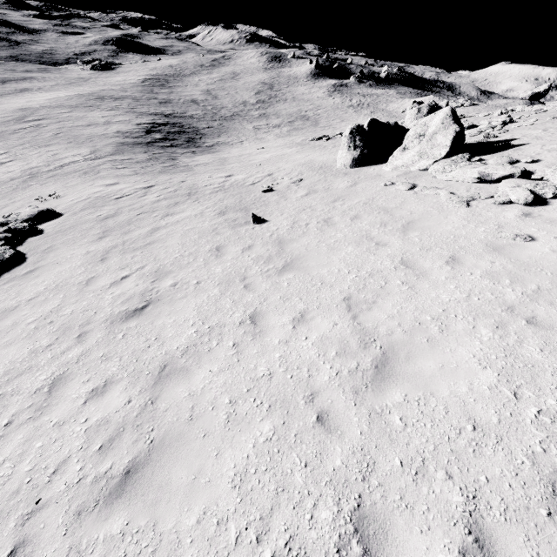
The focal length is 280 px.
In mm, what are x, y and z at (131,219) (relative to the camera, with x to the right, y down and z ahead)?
(-6948, -2783, 13195)

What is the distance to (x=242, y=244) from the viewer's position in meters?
9.92

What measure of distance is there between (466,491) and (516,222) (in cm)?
775

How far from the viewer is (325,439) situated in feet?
13.3

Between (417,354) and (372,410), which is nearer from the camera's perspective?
(372,410)

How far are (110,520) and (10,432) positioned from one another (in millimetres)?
2796

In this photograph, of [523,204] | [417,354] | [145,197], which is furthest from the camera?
[145,197]

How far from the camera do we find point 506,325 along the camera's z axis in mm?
5109

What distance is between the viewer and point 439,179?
1212 cm

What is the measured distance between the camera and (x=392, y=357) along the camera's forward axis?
5.03 metres

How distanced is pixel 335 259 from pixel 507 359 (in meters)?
4.55

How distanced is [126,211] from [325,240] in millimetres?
10751

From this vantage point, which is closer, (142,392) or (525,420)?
(525,420)

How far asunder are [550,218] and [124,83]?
10093 cm

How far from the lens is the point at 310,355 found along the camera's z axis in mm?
5344

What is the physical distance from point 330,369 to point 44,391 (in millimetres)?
5592

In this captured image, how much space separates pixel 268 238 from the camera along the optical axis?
1005 centimetres

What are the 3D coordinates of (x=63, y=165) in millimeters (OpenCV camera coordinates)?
(-18295, -9611, 23750)

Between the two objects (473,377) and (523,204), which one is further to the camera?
(523,204)

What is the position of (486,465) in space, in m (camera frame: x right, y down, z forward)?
(2.57, 2.31, 3.45)

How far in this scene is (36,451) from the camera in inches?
177

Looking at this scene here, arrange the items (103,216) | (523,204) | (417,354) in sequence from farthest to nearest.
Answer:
(103,216)
(523,204)
(417,354)

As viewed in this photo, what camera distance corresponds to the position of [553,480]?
3.21m
